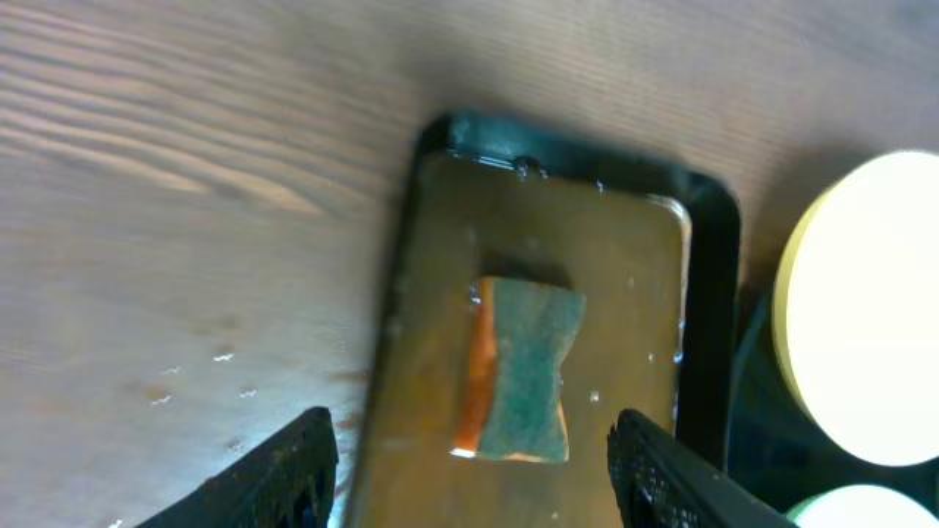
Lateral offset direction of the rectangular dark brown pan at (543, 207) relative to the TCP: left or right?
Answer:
right
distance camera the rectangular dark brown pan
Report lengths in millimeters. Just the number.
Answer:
284
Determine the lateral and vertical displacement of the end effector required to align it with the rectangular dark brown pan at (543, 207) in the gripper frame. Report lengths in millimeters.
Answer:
42 to the right, then 22 down
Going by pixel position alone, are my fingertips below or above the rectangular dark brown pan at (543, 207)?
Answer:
below
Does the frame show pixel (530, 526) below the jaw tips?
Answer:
yes
